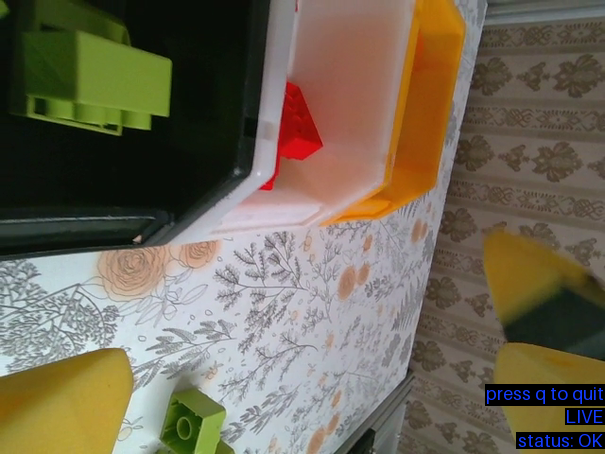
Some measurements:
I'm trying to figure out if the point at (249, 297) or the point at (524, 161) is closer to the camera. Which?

The point at (249, 297).

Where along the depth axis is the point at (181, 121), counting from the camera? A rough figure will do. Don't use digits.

Fifteen centimetres.

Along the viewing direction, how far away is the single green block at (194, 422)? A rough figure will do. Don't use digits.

Twenty-three centimetres.

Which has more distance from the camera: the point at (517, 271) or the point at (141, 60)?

The point at (517, 271).

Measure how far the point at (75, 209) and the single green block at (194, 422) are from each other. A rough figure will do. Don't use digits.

Seventeen centimetres.

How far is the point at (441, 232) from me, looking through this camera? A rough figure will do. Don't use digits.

Seventy-four centimetres.

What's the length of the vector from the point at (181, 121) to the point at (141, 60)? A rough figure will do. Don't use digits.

Four centimetres.

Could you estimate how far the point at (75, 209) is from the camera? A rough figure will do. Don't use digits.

Twelve centimetres.

